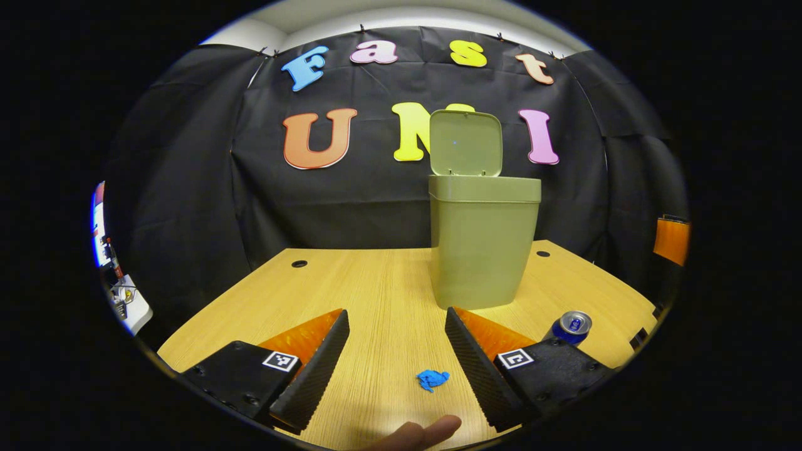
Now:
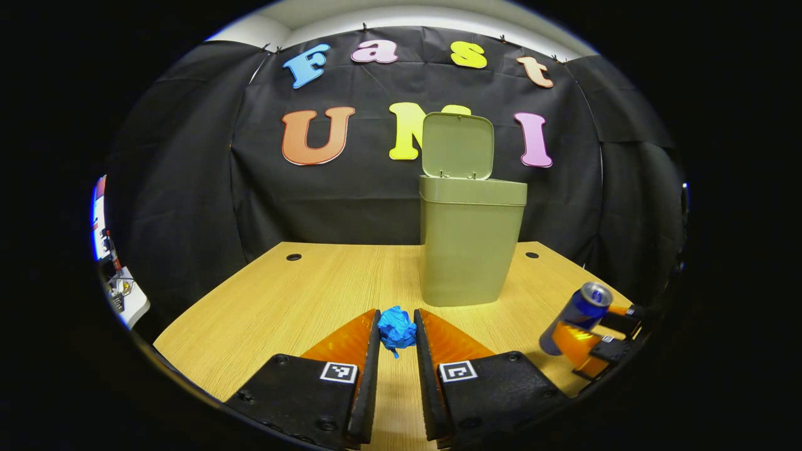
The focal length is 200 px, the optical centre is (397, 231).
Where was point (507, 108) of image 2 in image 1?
[510, 106]
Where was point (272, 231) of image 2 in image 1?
[276, 238]
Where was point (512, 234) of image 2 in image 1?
[528, 232]
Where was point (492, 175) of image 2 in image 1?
[502, 173]
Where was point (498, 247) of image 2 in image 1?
[513, 246]
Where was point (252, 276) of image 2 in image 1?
[257, 283]
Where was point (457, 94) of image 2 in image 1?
[459, 93]
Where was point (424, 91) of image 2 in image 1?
[426, 90]
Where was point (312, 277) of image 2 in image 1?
[319, 283]
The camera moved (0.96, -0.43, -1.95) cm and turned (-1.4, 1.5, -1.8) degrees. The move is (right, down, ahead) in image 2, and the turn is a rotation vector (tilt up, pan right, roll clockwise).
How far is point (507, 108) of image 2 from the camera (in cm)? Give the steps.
Same point in image 1: (510, 106)
Lens distortion: too large to triangulate
Estimated depth ≈ 62.8 cm
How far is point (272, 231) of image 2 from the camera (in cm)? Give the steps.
Same point in image 1: (276, 238)
Lens distortion: too large to triangulate
Estimated depth ≈ 73.4 cm
